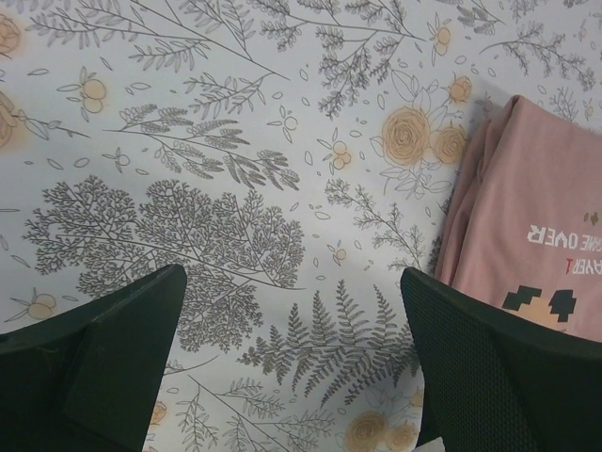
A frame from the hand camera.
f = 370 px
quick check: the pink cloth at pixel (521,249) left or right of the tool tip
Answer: Right
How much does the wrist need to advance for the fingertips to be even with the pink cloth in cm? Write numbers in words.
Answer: Eight centimetres
